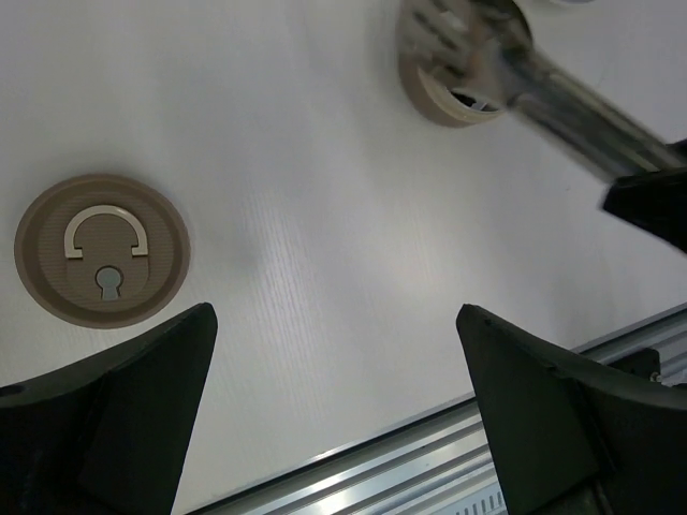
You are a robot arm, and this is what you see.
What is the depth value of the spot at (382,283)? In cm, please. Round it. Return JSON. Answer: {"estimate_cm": 40}
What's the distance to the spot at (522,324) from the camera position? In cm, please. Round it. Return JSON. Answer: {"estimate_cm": 46}
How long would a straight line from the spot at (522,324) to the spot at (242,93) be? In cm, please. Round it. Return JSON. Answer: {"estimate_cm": 37}
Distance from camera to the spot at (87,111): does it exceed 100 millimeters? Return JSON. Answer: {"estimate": true}
